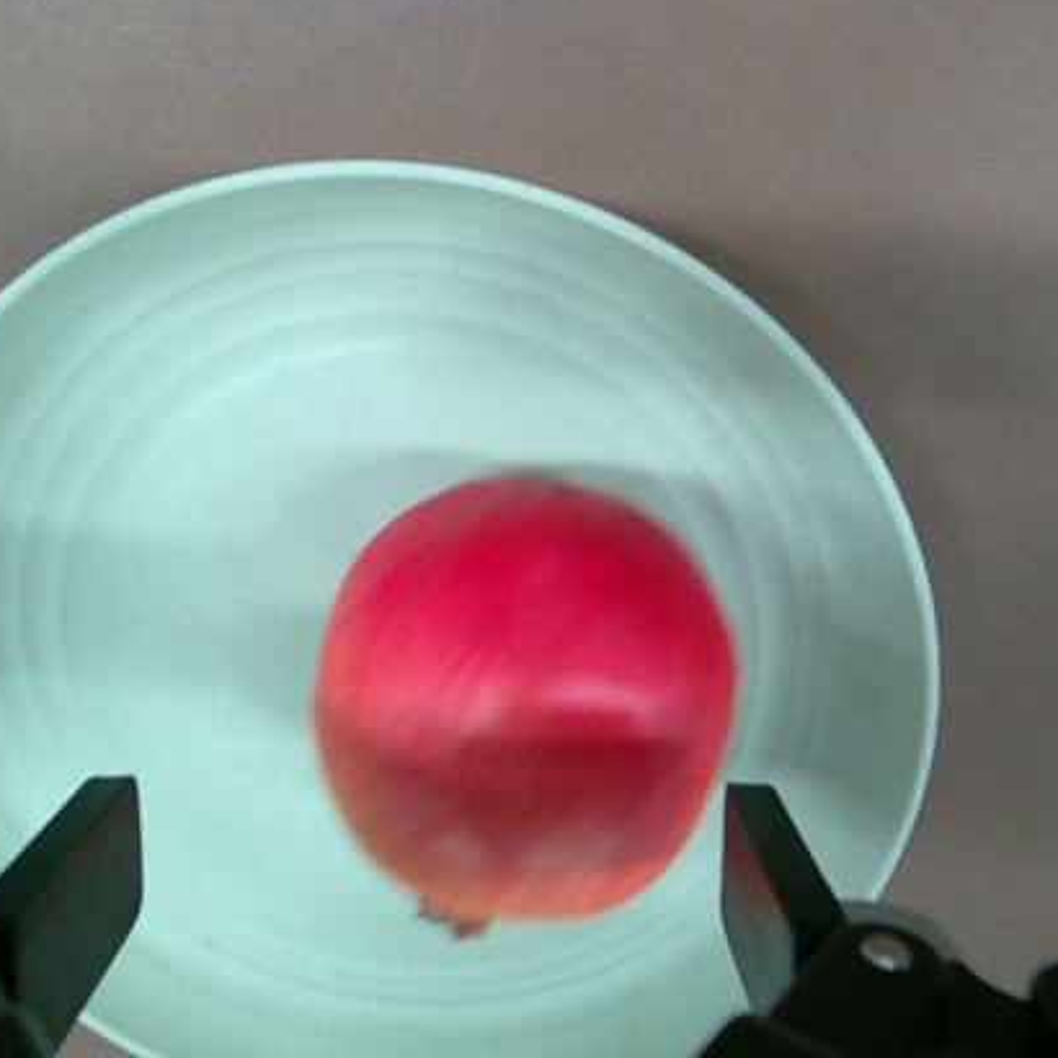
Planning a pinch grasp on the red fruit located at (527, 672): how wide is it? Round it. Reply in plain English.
Approximately 0.08 m.

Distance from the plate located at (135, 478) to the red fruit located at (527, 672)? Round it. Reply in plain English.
0.10 m

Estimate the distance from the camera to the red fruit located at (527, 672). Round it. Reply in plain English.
It's 0.17 m away.

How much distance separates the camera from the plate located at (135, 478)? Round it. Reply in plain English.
Roughly 0.22 m.

